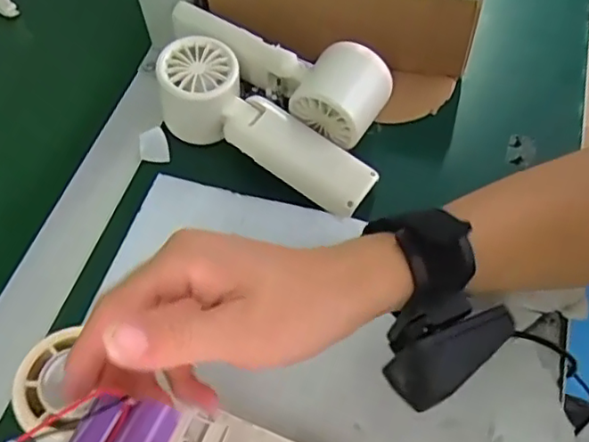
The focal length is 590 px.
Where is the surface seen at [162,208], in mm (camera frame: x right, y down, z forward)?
(-105, -10, 474)

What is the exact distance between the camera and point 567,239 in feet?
1.06

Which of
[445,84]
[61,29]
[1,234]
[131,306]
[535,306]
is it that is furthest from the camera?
[1,234]

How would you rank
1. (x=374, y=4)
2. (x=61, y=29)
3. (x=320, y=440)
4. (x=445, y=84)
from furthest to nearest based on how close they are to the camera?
(x=61, y=29), (x=445, y=84), (x=374, y=4), (x=320, y=440)

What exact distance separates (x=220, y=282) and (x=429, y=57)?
27.9 centimetres

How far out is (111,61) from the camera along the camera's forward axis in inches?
30.09

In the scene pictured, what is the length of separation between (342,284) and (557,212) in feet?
0.48

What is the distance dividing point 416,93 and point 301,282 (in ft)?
0.89

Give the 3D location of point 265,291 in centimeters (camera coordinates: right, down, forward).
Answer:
(-1.2, 2.8, 23.7)

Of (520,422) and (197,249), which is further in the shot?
(520,422)

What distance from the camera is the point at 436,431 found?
0.32 meters

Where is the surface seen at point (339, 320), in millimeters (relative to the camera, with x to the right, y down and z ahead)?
(19, 43, 259)

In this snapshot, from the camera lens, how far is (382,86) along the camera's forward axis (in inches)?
15.93

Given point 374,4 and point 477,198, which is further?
point 374,4

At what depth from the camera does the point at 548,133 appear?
0.43 meters

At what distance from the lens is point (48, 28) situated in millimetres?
752

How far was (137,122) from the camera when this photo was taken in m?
0.44

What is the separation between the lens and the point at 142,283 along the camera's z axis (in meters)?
0.24

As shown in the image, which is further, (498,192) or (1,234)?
(1,234)

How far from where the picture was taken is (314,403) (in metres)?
0.32

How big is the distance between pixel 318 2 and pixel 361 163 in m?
0.12

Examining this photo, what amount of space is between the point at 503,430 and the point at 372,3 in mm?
281

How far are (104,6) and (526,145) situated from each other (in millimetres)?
527
